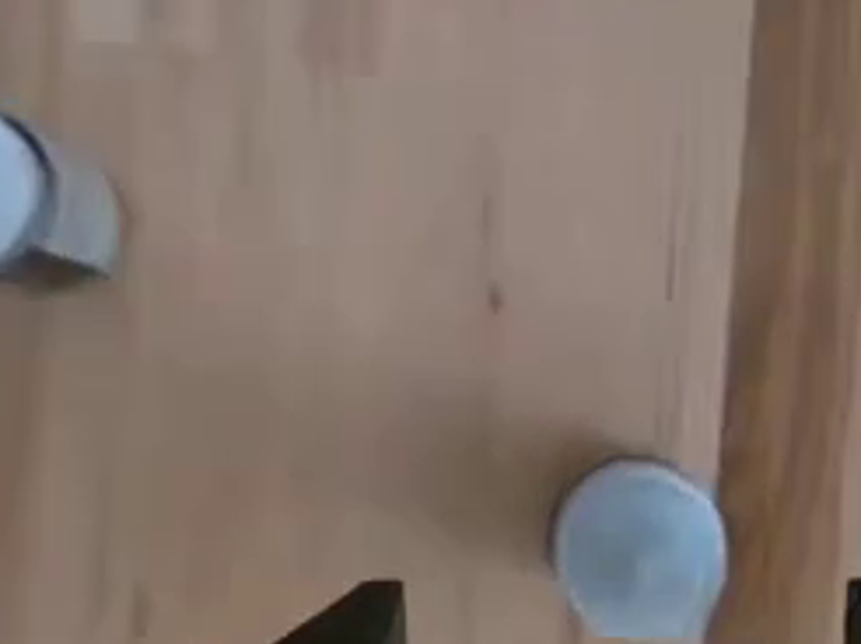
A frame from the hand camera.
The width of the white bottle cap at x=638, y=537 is 1.7cm.
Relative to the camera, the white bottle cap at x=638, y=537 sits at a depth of 11.1cm.
